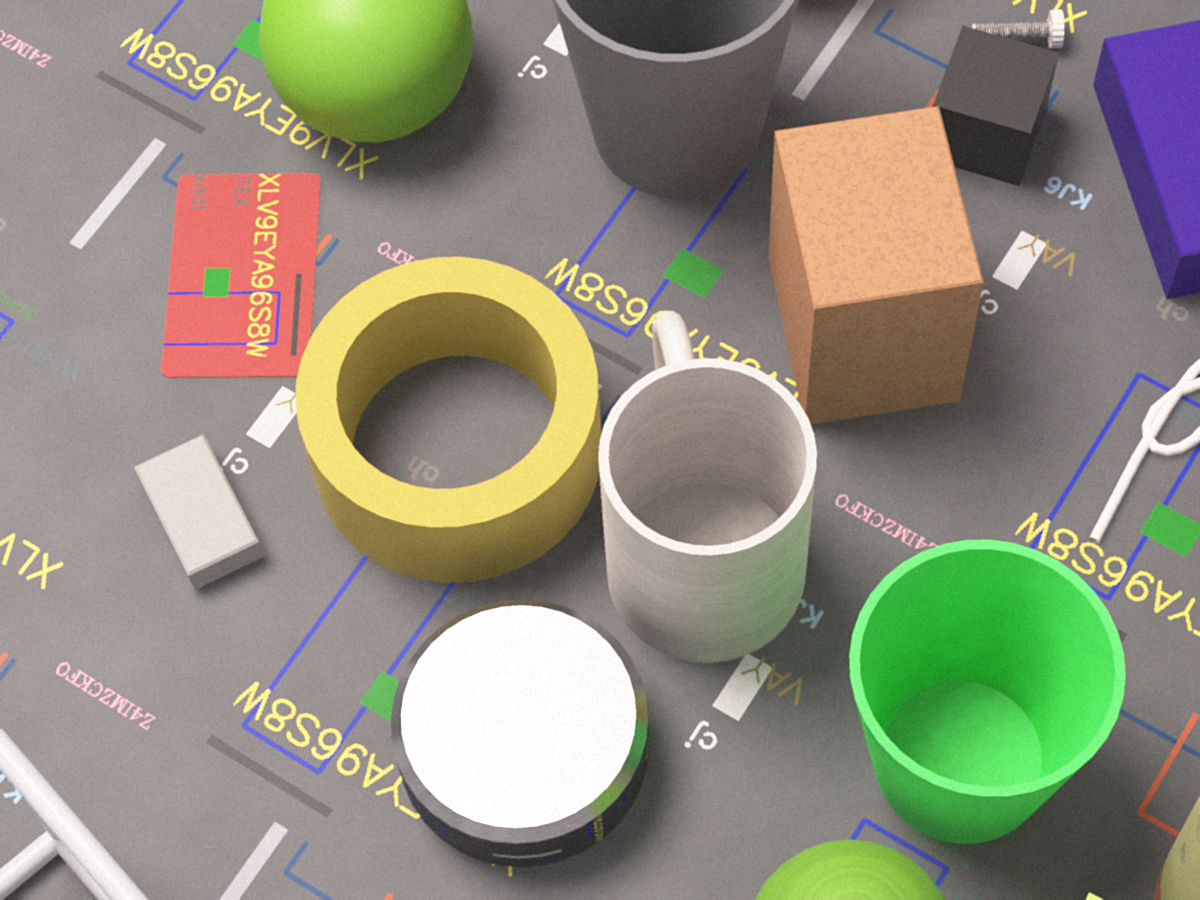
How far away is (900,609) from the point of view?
0.86 meters

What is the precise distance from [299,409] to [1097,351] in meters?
0.29

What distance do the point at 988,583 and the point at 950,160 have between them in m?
0.15

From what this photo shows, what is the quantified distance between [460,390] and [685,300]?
9.0cm

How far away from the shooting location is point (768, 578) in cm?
87.2

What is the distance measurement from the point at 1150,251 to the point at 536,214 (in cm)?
22.7

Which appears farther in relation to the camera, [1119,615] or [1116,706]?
[1119,615]

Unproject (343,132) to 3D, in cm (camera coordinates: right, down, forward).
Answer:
(-9.4, -11.7, 98.5)

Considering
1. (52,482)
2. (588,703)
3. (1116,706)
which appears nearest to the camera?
(1116,706)

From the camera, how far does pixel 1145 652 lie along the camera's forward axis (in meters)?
0.92

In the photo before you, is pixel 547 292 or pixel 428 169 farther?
pixel 428 169

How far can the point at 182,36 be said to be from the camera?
1.04m

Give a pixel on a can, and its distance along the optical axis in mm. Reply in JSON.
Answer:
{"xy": [521, 732], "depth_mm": 877}

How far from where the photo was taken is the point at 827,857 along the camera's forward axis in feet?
2.73

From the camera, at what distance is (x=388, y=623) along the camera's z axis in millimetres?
933

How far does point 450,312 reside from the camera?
3.111 feet

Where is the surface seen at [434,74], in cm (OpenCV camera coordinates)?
(-6.0, -13.6, 97.3)

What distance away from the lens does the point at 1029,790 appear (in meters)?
0.81
